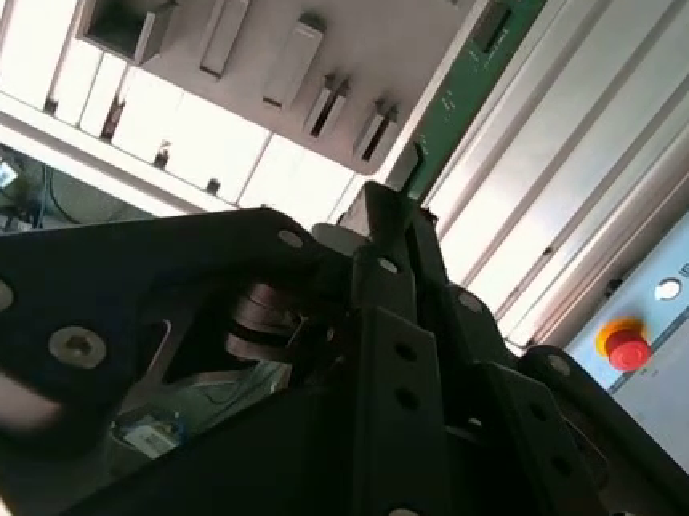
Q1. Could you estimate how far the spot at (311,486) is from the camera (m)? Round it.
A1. 0.07 m.

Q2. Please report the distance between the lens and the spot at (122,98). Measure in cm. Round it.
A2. 43 cm.

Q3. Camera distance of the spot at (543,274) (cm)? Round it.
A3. 48 cm.

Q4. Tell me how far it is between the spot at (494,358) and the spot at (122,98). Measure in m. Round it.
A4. 0.38 m.

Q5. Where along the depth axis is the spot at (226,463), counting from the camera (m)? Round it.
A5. 0.07 m.

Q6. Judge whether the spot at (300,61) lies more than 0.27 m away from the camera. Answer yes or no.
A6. Yes.

